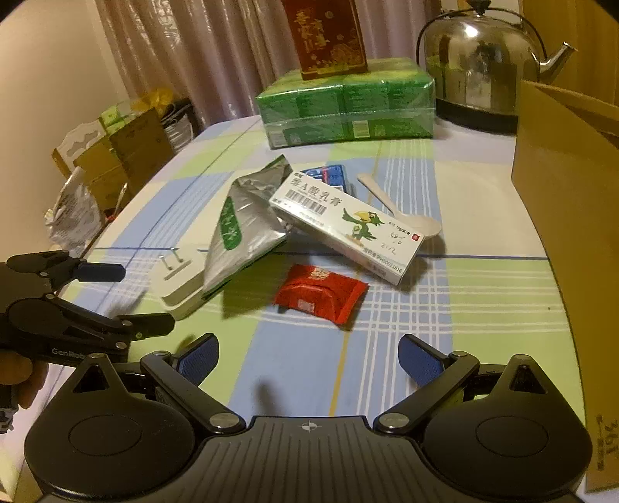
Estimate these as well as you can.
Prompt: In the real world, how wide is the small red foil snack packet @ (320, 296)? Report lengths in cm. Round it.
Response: about 4 cm

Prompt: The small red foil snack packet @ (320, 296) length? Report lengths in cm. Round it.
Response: about 6 cm

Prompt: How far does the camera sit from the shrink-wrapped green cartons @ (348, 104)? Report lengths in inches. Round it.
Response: about 14 in

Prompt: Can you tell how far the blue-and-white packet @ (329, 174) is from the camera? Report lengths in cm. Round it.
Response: about 29 cm

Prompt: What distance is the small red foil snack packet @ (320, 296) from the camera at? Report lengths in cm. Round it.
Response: about 21 cm

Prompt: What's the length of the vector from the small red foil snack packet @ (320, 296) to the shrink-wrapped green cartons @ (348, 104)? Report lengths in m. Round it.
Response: about 0.30 m

